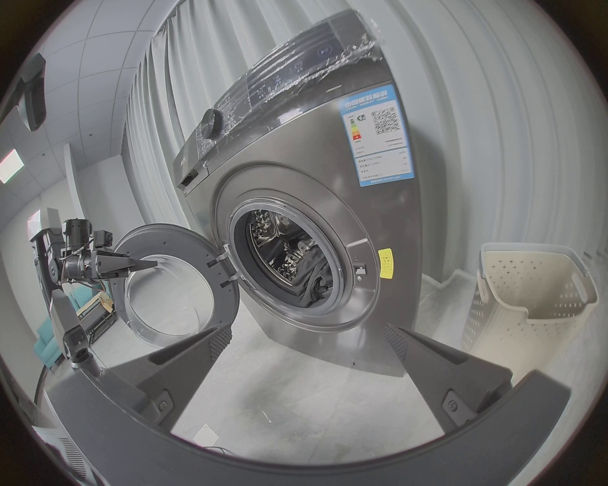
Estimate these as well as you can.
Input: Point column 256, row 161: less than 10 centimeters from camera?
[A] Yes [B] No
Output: B
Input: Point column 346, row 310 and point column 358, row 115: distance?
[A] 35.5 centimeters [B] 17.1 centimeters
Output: A
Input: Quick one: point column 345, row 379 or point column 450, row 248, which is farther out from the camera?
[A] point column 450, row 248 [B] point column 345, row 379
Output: A
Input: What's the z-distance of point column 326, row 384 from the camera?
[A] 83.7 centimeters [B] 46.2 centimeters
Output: B
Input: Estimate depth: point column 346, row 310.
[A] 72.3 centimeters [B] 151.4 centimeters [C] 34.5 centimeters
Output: C
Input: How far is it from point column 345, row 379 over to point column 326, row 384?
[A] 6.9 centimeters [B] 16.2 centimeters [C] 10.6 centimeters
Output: A
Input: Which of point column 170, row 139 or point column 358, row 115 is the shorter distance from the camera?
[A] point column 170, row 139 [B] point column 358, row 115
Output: B
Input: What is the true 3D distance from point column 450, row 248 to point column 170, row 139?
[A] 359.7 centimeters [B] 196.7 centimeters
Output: B
